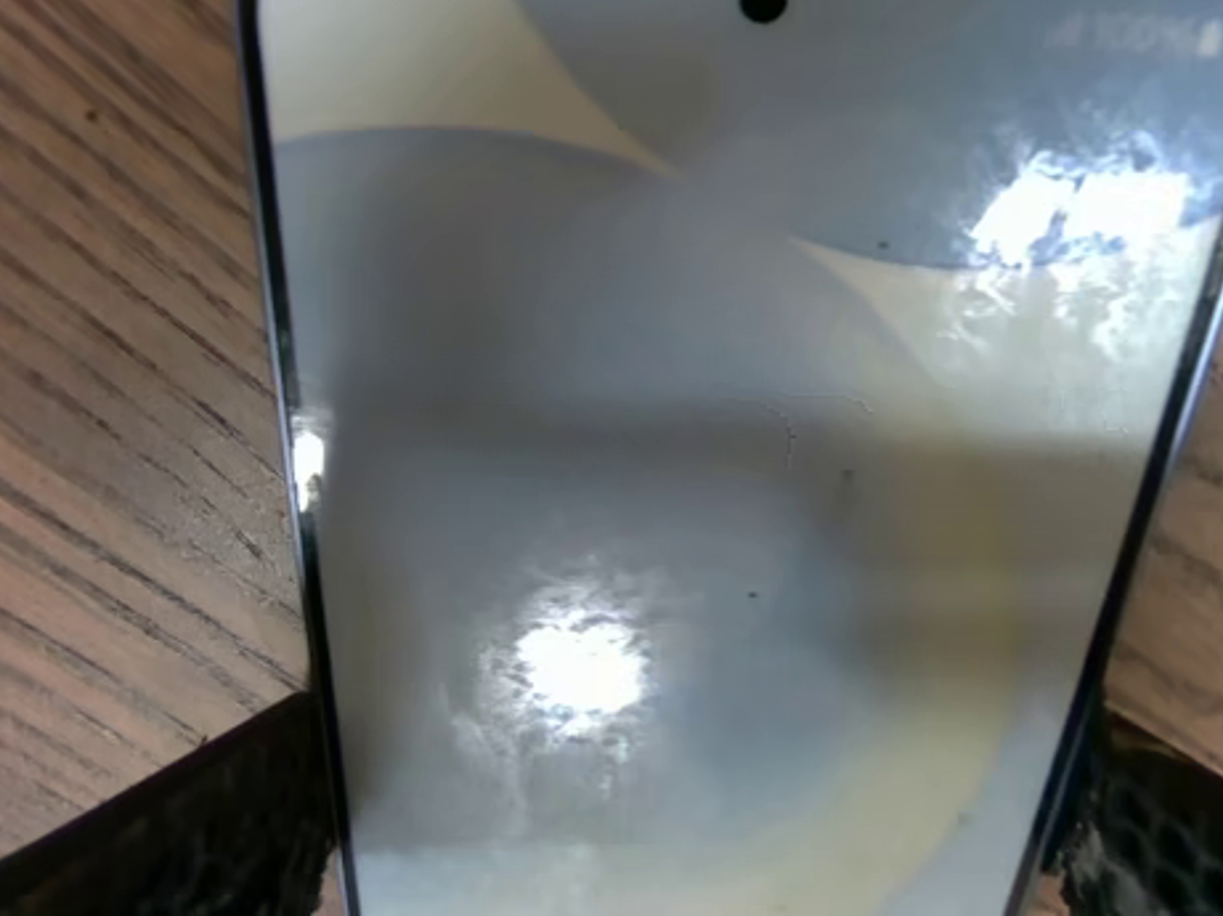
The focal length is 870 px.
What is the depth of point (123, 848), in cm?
6.2
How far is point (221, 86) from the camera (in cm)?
6.9
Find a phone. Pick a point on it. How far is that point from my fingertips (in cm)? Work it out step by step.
Where the fingertips would meet: at (696, 745), depth: about 9.5 cm
Phone: at (752, 242), depth: about 6.7 cm
Forward = object depth - fingertip depth = 6.7 - 9.5 = -2.8 cm
Right of the fingertips: about 0.5 cm
Down from the fingertips: about -4.9 cm
Straight-line distance = sqrt(forward^2 + right^2 + down^2) = sqrt((-2.8)^2 + 0.5^2 + (-4.9)^2) = 5.7 cm
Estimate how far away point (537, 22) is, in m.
0.060
